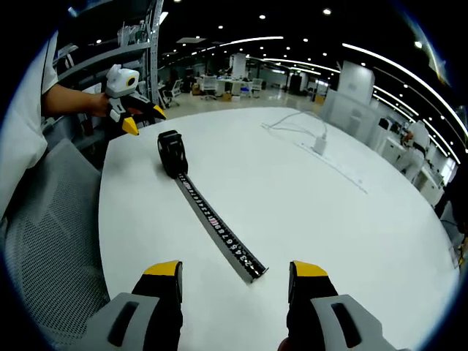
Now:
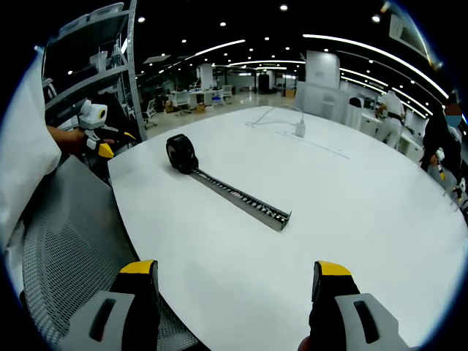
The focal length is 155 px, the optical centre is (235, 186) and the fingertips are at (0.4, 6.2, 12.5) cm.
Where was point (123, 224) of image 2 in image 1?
[97, 222]
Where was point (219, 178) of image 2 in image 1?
[202, 192]
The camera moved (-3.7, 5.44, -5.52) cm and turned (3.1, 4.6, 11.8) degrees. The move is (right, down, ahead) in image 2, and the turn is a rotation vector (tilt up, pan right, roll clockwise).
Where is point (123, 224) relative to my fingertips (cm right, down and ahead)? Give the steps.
In image 1: (97, 222)
Lens distortion: too large to triangulate
Depth: about 24.6 cm
Right of the camera: about -22.5 cm
Down from the camera: about 7.6 cm
From the fingertips = (right, down, depth) - fingertips = (-22.5, 7.6, 24.6) - (0.4, 6.2, 12.5) = (-22.9, 1.4, 12.1) cm
Would the fingertips close on that exact spot? no
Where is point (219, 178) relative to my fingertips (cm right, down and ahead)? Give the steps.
In image 1: (202, 192)
Lens distortion: small
With the camera's turn undone = (202, 192) rotated by (-3.1, -4.6, -11.8) degrees = (191, 209)
Parallax in y = 209 - 178 = 31 px
Pixels from centre = 209 - 186 = 23 px
Depth = (focal length * move down - pixels from centre * move ahead) / parallax = (155 * 5.44 - 23 * (-5.52)) / 31 = (843.2 - (-126.96)) / 31 = 970.16 / 31 = 31.3 cm
Right of the camera = (x - centre x) * depth / focal length = (219 - 235) * 31.3 / 155 = -3.2 cm
Down from the camera = (y - centre y) * depth / focal length = (178 - 186) * 31.3 / 155 = -1.6 cm
From the fingertips = (right, down, depth) - fingertips = (-3.2, -1.6, 31.3) - (0.4, 6.2, 12.5) = (-3.6, -7.8, 18.8) cm
Would the fingertips close on that exact spot? no
